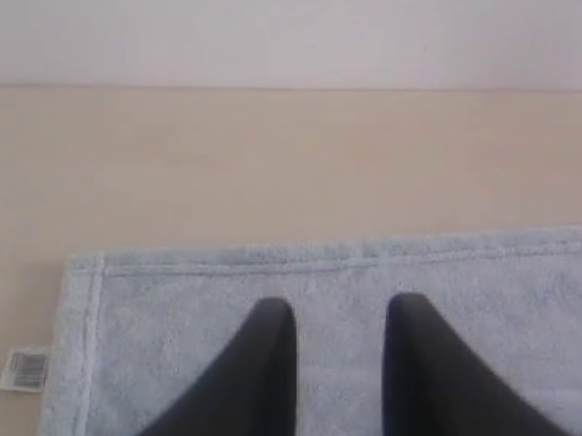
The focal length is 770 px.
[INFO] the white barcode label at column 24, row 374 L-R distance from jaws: 6 in left
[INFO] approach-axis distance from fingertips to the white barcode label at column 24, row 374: 9 in
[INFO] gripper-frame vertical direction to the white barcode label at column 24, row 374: down
